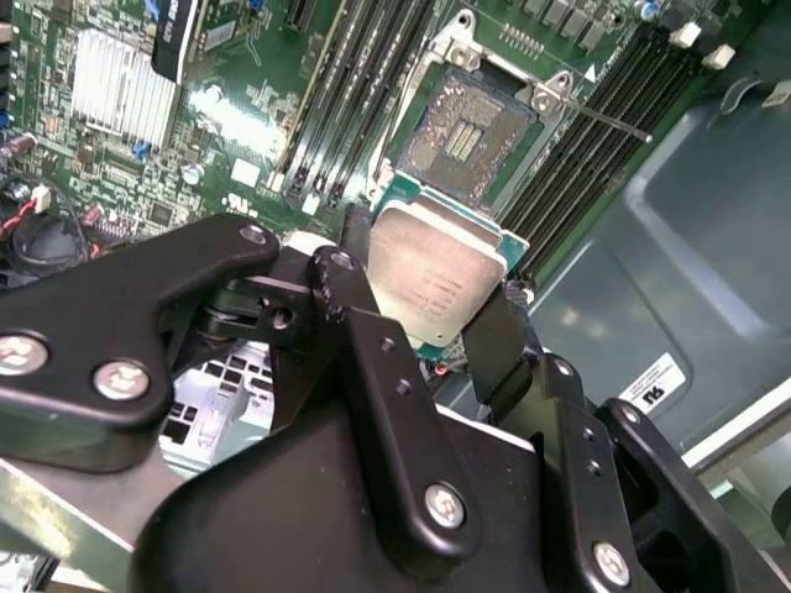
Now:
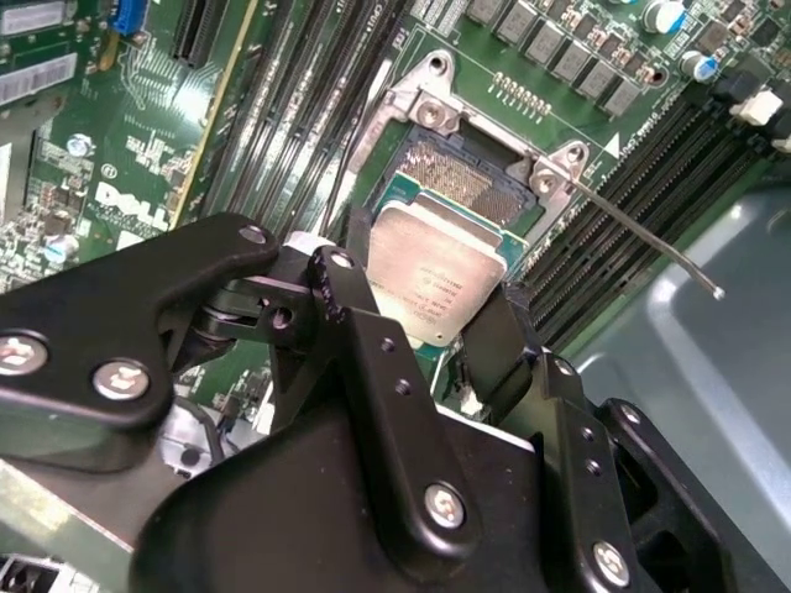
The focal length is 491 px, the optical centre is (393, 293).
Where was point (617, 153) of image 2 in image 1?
[594, 79]
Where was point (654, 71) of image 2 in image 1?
[615, 16]
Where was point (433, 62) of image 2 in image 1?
[460, 19]
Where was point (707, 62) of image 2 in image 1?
[650, 6]
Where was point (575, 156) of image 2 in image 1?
[563, 83]
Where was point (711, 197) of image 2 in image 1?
[665, 107]
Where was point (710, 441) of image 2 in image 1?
[666, 271]
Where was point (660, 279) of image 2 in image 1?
[636, 177]
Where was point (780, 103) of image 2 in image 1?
[700, 30]
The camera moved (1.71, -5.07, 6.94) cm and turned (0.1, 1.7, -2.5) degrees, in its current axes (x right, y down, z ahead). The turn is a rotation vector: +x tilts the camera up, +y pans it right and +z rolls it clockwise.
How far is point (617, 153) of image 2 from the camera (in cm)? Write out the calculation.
In image 1: (594, 79)
Lens distortion: small
Corrected for the turn = (594, 79) rotated by (-0.1, -1.7, 2.5) degrees = (586, 91)
Parallax in y = 91 - 153 = -62 px
Pixels from centre = 91 - 293 = -202 px
Depth = (focal length × move down - pixels from centre × move ahead) / parallax = (491 × (-5.07) - (-202) × 6.94) / (-62) = (-2489.37 - (-1401.88)) / (-62) = -1087.49 / (-62) = 17.5 cm
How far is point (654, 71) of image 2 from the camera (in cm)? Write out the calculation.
In image 1: (615, 16)
Lens distortion: small
Corrected for the turn = (615, 16) rotated by (-0.1, -1.7, 2.5) degrees = (609, 30)
Parallax in x = 609 - 654 = -45 px
Pixels from centre = 609 - 393 = 216 px
Depth = (focal length × move right - pixels from centre × move ahead) / parallax = (491 × 1.71 - 216 × 6.94) / (-45) = (839.61 - 1499.04) / (-45) = -659.43 / (-45) = 14.7 cm
